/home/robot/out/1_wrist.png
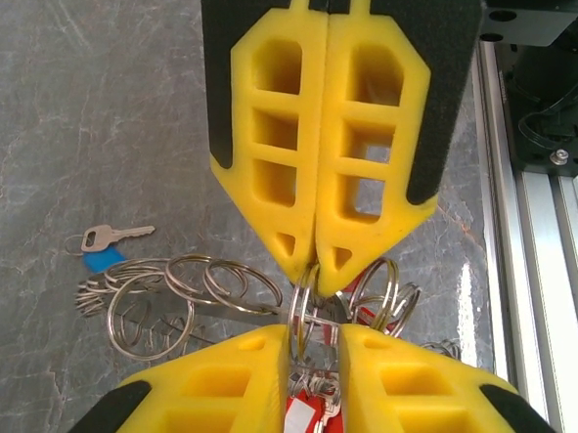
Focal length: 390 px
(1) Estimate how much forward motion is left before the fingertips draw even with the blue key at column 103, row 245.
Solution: 6.9 inches
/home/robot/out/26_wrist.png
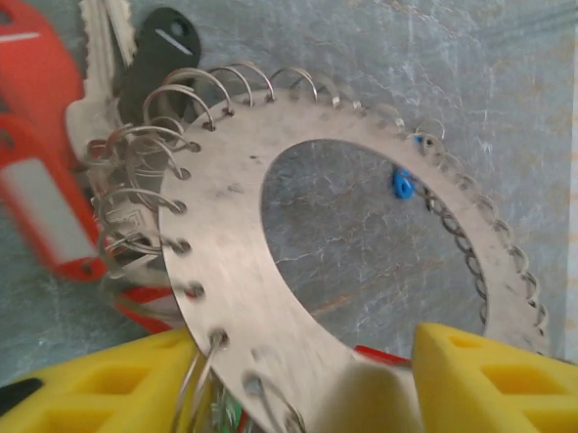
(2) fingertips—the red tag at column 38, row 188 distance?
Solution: 3.4 inches
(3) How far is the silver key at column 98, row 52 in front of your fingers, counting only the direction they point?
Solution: 2.2 inches
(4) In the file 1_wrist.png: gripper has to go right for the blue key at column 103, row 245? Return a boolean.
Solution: False
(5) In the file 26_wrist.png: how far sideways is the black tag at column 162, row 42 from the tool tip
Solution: Left 2.1 inches
